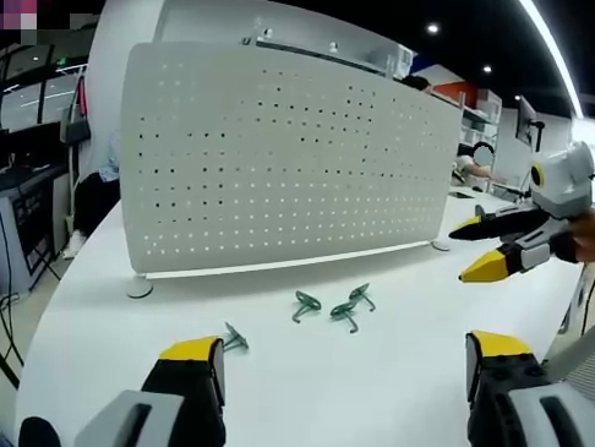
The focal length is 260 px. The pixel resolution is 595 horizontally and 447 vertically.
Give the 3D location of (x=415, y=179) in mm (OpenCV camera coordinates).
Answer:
(263, -100, 531)

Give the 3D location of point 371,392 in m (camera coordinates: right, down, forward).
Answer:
(0.071, 0.182, 0.226)

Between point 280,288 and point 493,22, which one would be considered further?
point 493,22

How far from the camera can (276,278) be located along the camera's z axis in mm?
439

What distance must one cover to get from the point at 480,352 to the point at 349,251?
46.0 centimetres

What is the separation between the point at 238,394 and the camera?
0.22m

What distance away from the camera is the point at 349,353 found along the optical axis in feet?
0.93

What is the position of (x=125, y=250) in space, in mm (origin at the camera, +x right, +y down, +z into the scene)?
(-371, 58, 461)

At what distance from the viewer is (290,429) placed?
0.18 metres

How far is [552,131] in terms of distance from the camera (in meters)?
3.02

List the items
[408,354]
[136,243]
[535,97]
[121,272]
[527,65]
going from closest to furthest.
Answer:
[408,354], [136,243], [121,272], [527,65], [535,97]

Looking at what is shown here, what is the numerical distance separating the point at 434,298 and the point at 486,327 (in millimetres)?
112

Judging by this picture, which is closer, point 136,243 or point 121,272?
point 136,243

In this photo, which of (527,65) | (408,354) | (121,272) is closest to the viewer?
(408,354)

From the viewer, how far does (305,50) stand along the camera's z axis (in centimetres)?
202.3

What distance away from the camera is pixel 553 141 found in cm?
302.1

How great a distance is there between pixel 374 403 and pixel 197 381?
0.22m

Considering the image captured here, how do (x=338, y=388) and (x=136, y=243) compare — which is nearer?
(x=338, y=388)

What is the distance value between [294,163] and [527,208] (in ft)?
1.15

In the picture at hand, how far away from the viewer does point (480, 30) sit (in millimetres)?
2040

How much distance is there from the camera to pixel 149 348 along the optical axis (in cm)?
25.4

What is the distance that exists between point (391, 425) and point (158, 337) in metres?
0.28

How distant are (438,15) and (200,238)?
11.955 ft
